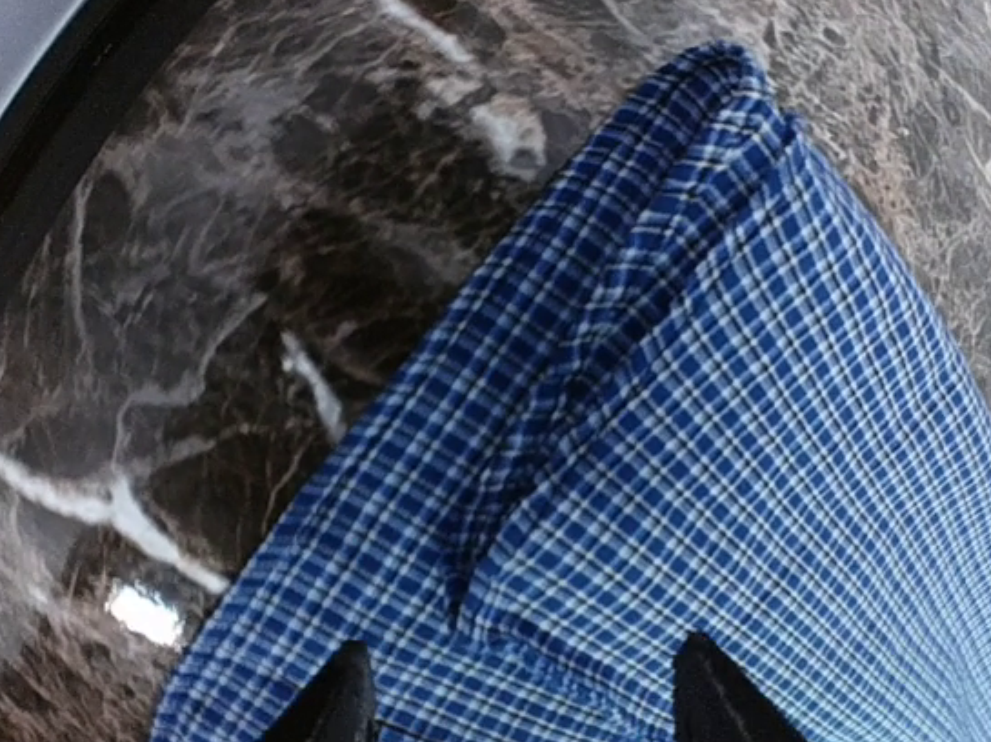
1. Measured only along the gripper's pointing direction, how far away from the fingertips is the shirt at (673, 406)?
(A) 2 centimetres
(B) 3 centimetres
(B) 3 centimetres
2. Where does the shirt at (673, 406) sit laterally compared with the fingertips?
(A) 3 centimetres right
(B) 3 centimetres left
(A) 3 centimetres right
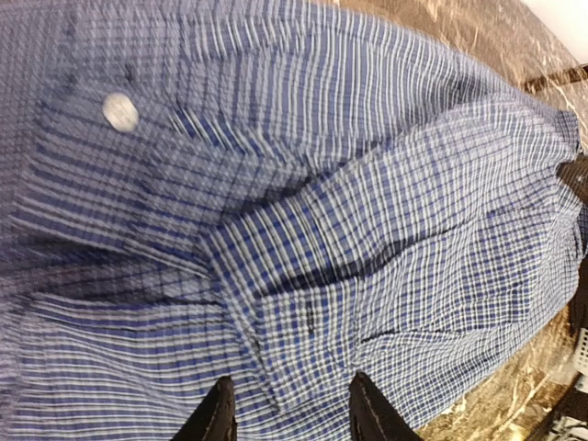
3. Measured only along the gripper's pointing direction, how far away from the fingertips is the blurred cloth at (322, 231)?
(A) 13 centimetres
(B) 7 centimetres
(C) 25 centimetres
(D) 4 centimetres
(B) 7 centimetres
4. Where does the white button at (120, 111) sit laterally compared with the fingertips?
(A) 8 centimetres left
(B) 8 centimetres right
(A) 8 centimetres left
